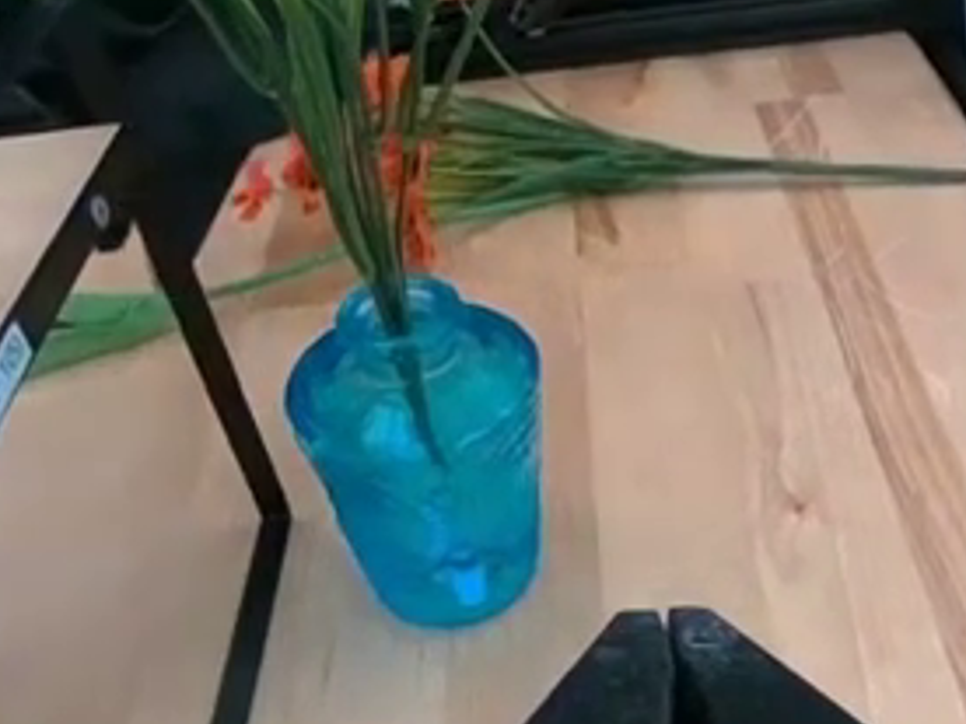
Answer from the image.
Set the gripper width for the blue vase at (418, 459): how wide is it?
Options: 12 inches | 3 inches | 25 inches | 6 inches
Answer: 3 inches
